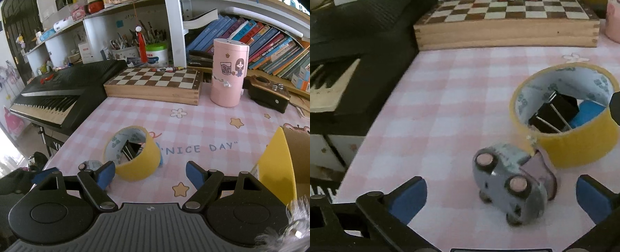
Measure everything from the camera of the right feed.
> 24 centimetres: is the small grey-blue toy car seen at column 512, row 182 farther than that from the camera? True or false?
false
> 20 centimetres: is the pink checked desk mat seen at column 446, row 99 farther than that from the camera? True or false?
true
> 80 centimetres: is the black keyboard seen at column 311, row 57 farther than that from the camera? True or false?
false
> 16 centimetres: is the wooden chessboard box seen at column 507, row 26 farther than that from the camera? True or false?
true
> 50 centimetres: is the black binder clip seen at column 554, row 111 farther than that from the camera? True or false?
false
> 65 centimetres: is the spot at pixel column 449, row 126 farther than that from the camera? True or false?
false
